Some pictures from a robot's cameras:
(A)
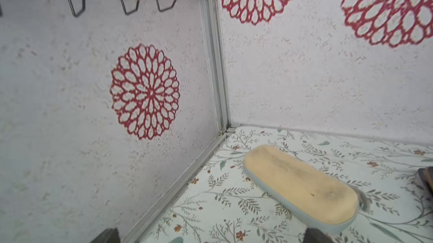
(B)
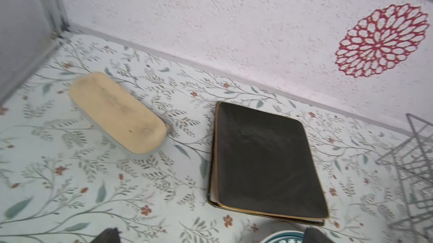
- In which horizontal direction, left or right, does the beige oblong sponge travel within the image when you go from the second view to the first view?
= right
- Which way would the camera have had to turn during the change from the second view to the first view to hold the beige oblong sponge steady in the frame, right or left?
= right
